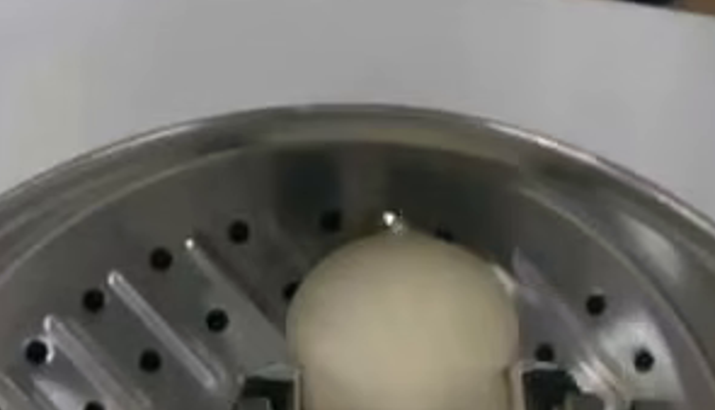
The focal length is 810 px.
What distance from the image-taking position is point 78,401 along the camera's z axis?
0.241 m

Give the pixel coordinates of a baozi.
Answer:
(401,336)

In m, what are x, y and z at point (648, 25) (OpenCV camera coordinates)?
(0.147, -0.090, 0.401)

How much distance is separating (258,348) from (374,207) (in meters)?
0.055

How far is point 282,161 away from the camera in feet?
0.781

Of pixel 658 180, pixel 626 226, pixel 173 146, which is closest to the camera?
pixel 173 146

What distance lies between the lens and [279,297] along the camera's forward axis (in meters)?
0.244

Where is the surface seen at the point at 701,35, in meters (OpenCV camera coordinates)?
(0.175, -0.086, 0.403)

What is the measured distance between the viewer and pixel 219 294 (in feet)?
0.793

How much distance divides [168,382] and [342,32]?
0.683ft

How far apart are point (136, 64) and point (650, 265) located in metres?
0.253

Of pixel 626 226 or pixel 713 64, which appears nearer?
pixel 626 226

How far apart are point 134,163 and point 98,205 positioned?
2.91 inches

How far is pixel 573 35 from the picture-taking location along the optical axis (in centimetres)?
39.9

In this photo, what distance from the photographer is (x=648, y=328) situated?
251mm

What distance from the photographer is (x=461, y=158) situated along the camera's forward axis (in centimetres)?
23.7

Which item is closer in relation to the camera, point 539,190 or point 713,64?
point 539,190

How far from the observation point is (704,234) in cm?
17.7
